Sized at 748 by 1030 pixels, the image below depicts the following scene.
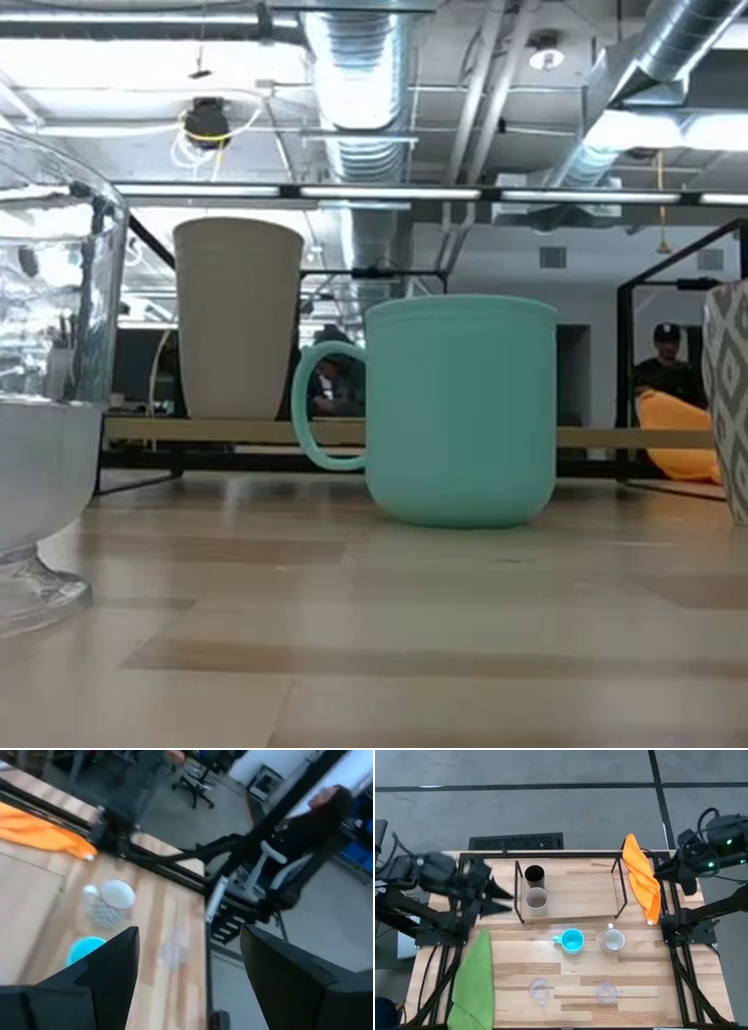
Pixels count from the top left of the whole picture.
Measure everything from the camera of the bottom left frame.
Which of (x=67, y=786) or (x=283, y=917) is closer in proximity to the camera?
(x=67, y=786)

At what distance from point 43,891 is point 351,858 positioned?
5235 mm

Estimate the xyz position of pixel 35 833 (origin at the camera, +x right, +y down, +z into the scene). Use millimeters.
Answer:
(-399, -149, 630)

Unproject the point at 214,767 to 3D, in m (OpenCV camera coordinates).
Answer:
(0.199, -0.902, 1.879)

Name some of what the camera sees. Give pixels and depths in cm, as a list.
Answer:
- table [155,921]: 68.9 cm

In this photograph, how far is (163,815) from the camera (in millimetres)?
2654

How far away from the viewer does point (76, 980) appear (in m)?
0.059

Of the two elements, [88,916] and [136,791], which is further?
[136,791]

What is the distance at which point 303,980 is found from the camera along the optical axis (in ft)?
0.220

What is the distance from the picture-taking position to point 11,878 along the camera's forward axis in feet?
1.590

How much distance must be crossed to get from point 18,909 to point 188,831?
2399mm

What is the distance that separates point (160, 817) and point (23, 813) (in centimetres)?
204.8

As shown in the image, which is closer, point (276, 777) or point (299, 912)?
point (299, 912)

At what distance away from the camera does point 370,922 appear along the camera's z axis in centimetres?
395.5

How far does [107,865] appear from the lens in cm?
71.8

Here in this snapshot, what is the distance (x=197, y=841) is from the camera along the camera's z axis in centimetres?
269.4

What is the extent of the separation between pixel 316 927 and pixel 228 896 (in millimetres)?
2440

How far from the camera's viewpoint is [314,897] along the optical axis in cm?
346.4
